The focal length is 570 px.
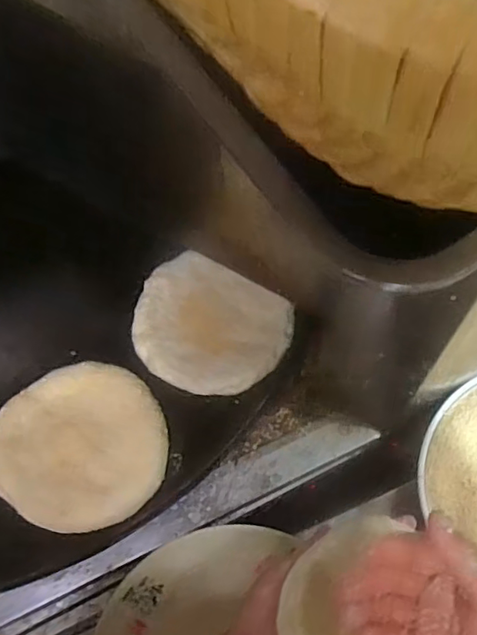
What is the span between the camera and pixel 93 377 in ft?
1.636

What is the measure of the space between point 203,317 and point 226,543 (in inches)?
8.34

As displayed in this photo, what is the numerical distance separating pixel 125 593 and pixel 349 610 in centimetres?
26.1

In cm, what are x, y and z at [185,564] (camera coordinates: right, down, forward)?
(-5.1, 23.4, 50.4)

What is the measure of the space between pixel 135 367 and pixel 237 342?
92 millimetres

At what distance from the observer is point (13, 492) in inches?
18.34

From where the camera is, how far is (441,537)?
29.4 centimetres

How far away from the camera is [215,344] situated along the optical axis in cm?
52.3

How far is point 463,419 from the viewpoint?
484mm

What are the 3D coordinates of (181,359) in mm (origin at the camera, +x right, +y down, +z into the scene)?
(-49, 43, 518)

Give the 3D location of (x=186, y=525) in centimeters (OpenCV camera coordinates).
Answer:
(-5.0, 19.8, 51.4)

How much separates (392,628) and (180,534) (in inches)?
9.91

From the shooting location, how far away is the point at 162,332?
53.0 cm

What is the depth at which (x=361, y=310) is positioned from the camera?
0.574 meters

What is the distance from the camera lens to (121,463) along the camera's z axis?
1.508 feet

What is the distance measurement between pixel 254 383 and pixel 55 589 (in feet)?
0.847

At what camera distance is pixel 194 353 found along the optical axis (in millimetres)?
521

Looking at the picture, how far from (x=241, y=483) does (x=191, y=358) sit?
125 mm
